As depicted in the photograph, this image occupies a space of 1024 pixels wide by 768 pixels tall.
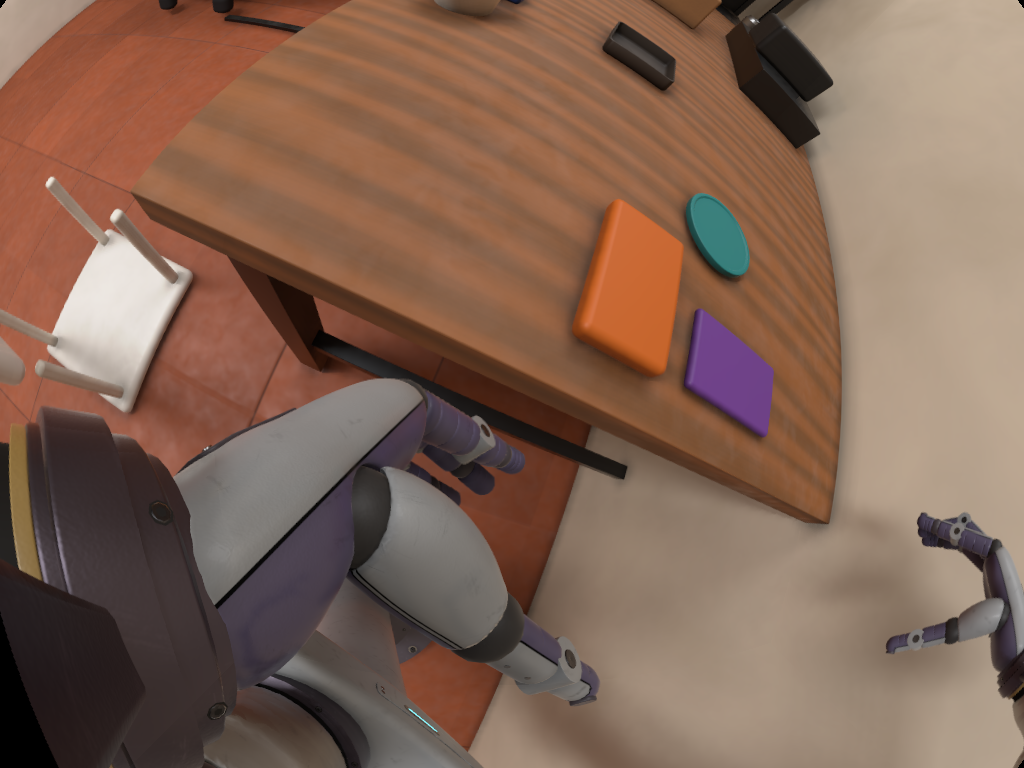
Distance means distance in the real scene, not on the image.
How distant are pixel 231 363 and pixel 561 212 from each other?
40.81 inches

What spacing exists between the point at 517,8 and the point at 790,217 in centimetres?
58.3

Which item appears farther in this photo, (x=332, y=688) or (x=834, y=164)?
(x=834, y=164)

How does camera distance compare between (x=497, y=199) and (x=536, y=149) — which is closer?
(x=497, y=199)

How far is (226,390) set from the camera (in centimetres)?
88.2

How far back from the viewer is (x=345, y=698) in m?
0.223

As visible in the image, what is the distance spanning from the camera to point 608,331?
11.09 inches

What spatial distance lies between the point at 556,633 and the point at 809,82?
5.509 feet

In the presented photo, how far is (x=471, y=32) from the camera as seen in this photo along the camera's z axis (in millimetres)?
325

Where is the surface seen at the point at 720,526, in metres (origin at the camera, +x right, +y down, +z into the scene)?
(0.414, 0.283, 0.647)

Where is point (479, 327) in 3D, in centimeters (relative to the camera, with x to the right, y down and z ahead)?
(-2.3, -4.0, 27.0)

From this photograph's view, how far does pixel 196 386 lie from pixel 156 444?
22.5cm

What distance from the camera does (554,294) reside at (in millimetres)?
298

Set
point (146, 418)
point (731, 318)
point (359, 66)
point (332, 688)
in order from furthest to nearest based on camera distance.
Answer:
1. point (146, 418)
2. point (731, 318)
3. point (359, 66)
4. point (332, 688)

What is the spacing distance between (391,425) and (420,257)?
195mm

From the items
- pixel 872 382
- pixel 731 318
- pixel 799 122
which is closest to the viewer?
pixel 731 318

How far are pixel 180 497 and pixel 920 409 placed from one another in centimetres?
74.1

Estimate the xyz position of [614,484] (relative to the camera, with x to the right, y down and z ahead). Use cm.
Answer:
(29.0, 28.5, 103.4)

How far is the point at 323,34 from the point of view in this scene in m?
0.255

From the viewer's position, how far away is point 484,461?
0.607 feet

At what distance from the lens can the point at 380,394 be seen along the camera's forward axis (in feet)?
0.350

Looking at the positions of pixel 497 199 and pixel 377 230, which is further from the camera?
pixel 497 199

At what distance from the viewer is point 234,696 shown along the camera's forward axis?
1.36 inches
